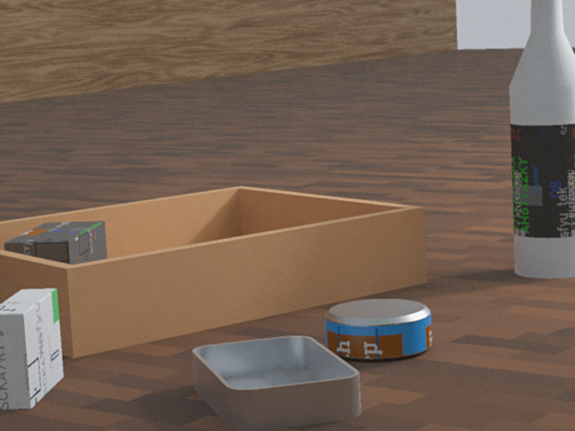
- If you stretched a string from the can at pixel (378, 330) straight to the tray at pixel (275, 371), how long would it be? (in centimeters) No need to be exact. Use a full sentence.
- The tray at pixel (275, 371) lies at a distance from the can at pixel (378, 330) of about 9 centimeters.
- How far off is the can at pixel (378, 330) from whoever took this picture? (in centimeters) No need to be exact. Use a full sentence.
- The can at pixel (378, 330) appears at a camera distance of 120 centimeters.
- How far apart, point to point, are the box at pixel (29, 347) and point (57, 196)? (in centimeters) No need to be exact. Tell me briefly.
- Straight-line distance, the box at pixel (29, 347) to point (57, 196): 123 centimeters.
